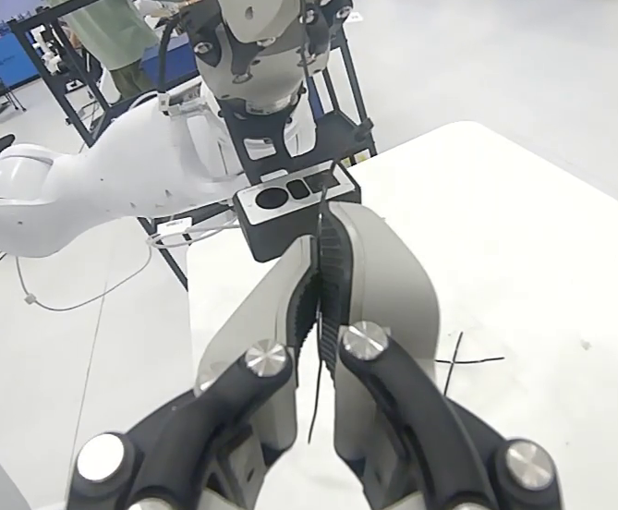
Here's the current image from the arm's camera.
Distance from camera: which is greater, the spot at (516, 9) or the spot at (242, 484)? Return JSON. Answer: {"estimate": "spot at (516, 9)"}
Distance from camera: which is greater, the spot at (496, 78) or the spot at (12, 52)? Return JSON. Answer: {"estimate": "spot at (12, 52)"}
Distance from camera: which is greater, the spot at (454, 279) or the spot at (609, 164)? Return JSON. Answer: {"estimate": "spot at (609, 164)"}
camera to the spot at (1, 304) distance pls
I need it in metres. Return JSON. Answer: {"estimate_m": 2.44}
Any idea how far the spot at (516, 9) is from the spot at (1, 304), in metres? Return JSON. Answer: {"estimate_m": 3.93}
